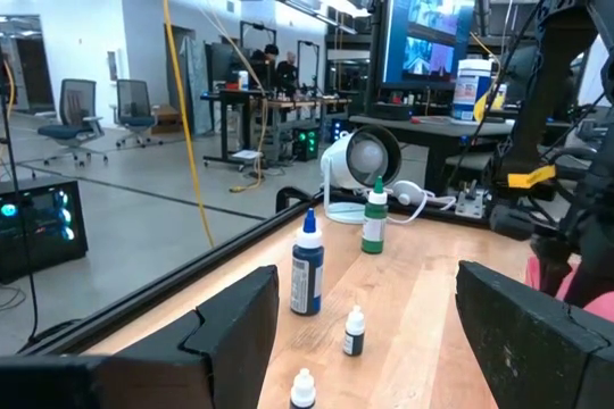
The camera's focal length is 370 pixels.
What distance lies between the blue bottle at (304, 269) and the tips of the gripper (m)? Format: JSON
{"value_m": 0.281}
